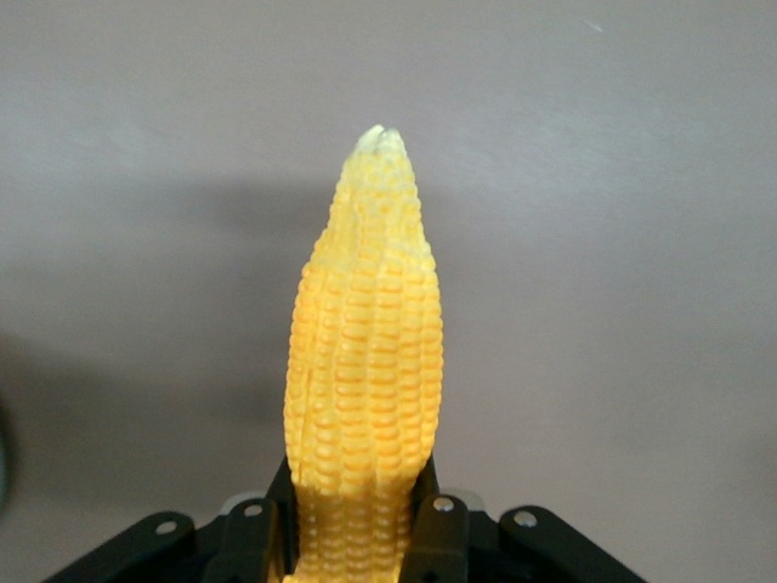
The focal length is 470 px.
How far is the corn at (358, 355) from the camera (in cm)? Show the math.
Actual size ≈ 4.1 cm
Edge pixels: (290, 351), (443, 361)
Size in pixels = √((443 - 290)² + (361 - 351)²) = 153 px
Depth = focal length · actual size / size in pixels = 470 · 4.1 / 153 = 12.6 cm
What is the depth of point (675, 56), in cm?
29.7
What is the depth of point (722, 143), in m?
0.306
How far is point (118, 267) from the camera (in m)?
0.366
